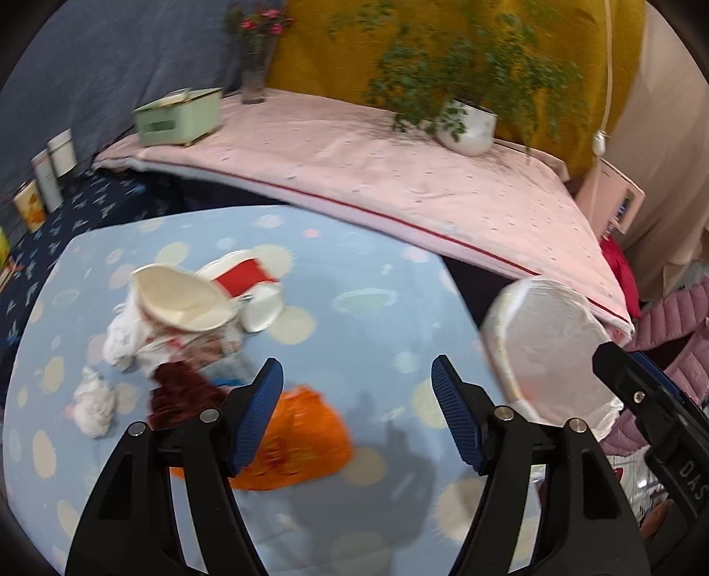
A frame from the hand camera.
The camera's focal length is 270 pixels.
**Question:** Which sits closer to the camera, the spot at pixel x=248, y=205 or the spot at pixel x=471, y=406, in this frame?
**Answer:** spot at pixel x=471, y=406

**Question:** Is the spot at pixel x=459, y=188 farther from the camera than the spot at pixel x=408, y=205?
**Answer:** Yep.

**Question:** which one is more distant the spot at pixel x=378, y=268 or the spot at pixel x=394, y=336
**Answer:** spot at pixel x=378, y=268

**Question:** Does the spot at pixel x=222, y=318 sit beyond the 10 centimetres mark from the camera?
**Answer:** Yep.

**Question:** How far off is the spot at pixel x=248, y=205 from the spot at pixel x=408, y=205? Answer in centimeters. Roughly is fine.
**Answer:** 26

**Question:** Judging from the image, how far is the spot at pixel x=459, y=188 from the spot at pixel x=471, y=406? Answer in centimeters. Roughly is fine.
**Answer:** 46

